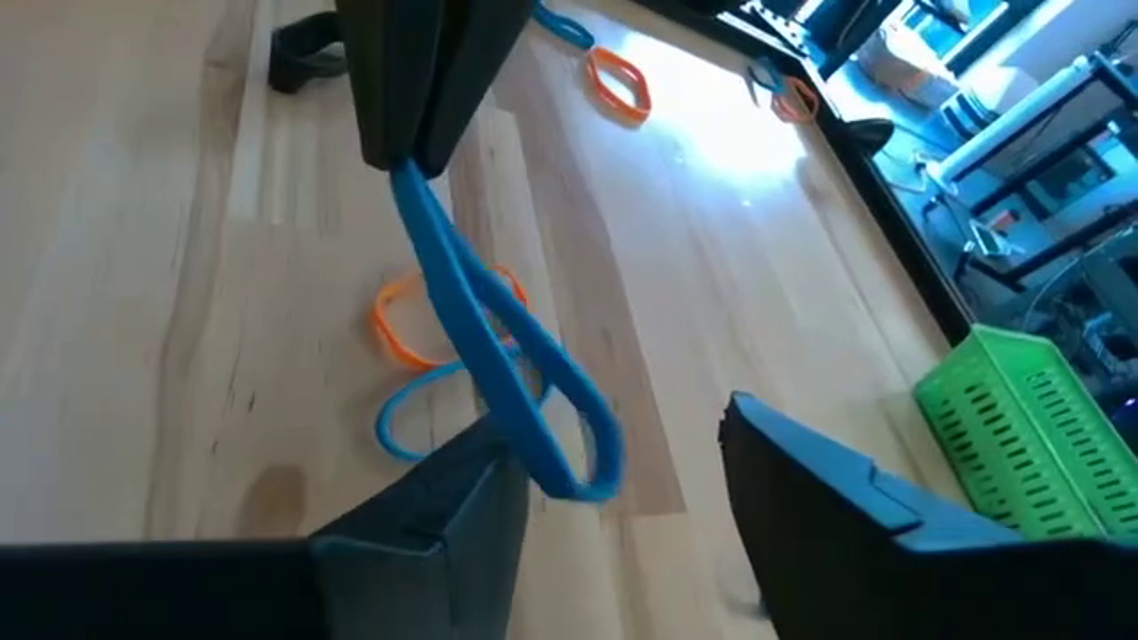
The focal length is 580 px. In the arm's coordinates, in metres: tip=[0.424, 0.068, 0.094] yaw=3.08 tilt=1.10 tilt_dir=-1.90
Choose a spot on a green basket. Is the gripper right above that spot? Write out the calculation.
Green basket: pixel (1041, 459)
Spot straight below the gripper: (460, 560)
Error right in the image ≈ 0.301 m
Error up in the image ≈ 0.082 m
Image right, in the arm's axes = (cos(yaw), sin(yaw)) = (cos(3.08), sin(3.08)) = (-0.998, 0.062)
Image up, in the arm's axes = (-sin(yaw), cos(yaw)) = (-0.062, -0.998)
Move = error right × image right + error up × image up = 0.301 × (-0.998, 0.062) + 0.082 × (-0.062, -0.998) = (-0.305, -0.063) m
Target = tip + move = (0.424, 0.068) + (-0.305, -0.063) = (0.119, 0.005) m
Length of the move = √((-0.305)² + (-0.063)²) = 0.311 m
Lined up (within 0.02 m)? 0.311 ≥ 0.02, so no
